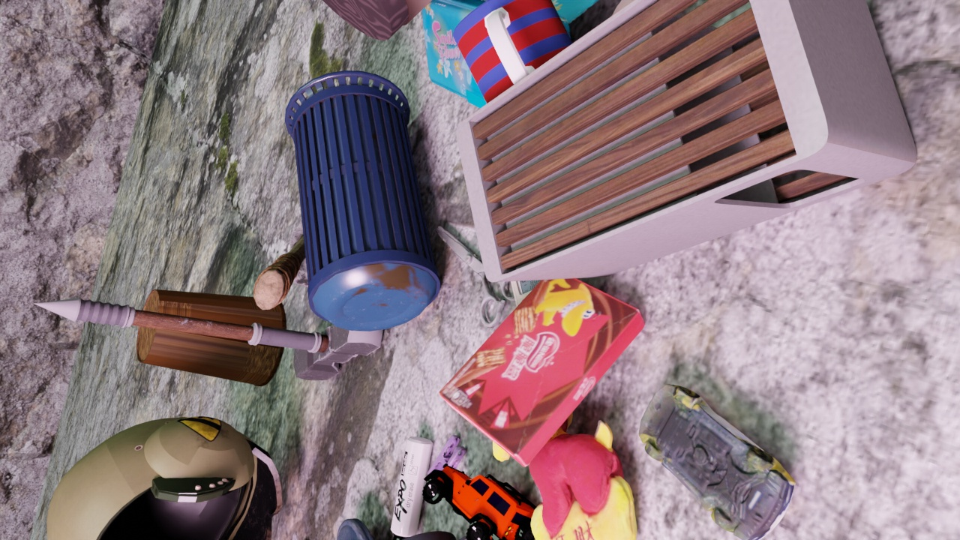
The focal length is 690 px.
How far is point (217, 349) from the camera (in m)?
0.909
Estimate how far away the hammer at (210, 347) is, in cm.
71.3
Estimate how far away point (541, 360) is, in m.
0.486
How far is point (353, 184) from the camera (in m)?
0.651
